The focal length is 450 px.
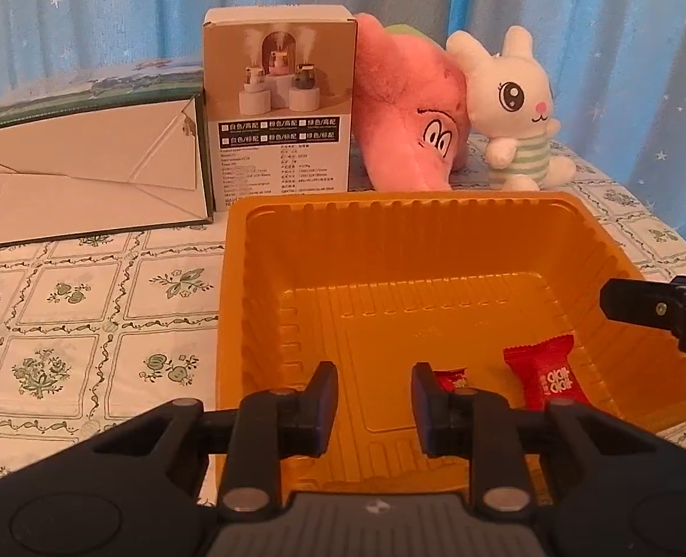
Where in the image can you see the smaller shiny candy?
(451, 379)

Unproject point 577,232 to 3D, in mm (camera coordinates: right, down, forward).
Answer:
(182, -35, 313)

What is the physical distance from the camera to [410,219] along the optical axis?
1.032ft

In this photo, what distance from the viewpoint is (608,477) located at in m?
0.058

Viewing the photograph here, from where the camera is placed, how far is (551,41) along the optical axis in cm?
53.6

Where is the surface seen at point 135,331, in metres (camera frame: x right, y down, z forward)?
(-0.150, 0.039, 0.296)

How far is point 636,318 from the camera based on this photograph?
6.45 inches

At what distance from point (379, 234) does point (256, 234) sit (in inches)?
3.43

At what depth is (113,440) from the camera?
76 millimetres

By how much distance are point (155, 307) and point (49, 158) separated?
0.178 m

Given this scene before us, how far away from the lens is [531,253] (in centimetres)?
34.4

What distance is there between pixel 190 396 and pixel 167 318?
0.239 feet

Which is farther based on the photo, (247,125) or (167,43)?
(167,43)

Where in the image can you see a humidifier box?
(281, 102)

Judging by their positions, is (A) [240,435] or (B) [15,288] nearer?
(A) [240,435]

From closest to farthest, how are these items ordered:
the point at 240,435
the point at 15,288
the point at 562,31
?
the point at 240,435 → the point at 15,288 → the point at 562,31

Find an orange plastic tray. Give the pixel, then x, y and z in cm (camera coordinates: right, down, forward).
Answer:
(389, 245), at (3.3, -2.4, 32.3)

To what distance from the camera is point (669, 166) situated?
0.668 metres

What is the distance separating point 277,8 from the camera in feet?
1.171

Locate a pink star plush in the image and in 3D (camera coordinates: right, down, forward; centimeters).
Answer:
(413, 108), at (6.6, -16.5, 40.7)

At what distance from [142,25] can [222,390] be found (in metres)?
0.660

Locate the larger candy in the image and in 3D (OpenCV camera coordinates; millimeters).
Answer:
[547,379], at (122, 62, 245)

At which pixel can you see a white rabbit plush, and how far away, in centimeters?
[514, 108], 38.6 centimeters
